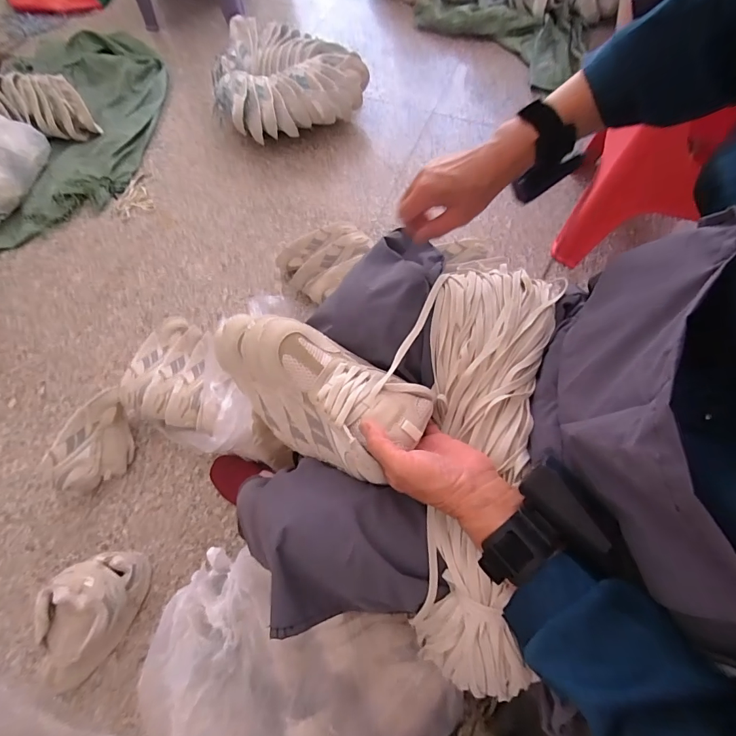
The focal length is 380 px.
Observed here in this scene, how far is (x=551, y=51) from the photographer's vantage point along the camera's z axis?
4.226 feet

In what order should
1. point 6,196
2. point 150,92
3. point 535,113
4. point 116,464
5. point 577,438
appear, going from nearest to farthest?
point 577,438
point 535,113
point 116,464
point 6,196
point 150,92

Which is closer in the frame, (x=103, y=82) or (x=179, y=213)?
(x=179, y=213)

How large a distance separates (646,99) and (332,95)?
1.066m

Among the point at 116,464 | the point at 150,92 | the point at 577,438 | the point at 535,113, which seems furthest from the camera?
the point at 150,92

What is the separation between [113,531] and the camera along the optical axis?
0.777 metres

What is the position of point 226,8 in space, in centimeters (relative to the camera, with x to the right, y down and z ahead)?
(-62.9, -160.1, 167.3)

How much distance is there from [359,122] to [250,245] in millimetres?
610

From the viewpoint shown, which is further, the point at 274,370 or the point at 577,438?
the point at 274,370

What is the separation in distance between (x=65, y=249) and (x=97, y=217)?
0.128 meters

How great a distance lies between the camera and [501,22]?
1367mm

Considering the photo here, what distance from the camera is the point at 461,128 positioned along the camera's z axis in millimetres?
1195

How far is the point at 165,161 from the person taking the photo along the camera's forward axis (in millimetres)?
1225

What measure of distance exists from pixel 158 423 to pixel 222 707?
50.6 cm

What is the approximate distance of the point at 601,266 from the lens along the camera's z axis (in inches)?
39.77

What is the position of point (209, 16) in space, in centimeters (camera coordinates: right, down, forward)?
(-66.5, -148.0, 158.6)

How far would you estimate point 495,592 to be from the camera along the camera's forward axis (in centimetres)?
31.2

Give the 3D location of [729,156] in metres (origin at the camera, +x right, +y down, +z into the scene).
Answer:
(0.224, -0.131, 0.231)

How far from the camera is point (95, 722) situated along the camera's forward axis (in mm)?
653

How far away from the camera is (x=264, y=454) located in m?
0.541

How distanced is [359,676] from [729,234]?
2.076ft

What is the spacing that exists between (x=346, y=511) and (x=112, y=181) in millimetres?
1293

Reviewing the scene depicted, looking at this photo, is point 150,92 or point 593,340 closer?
point 593,340
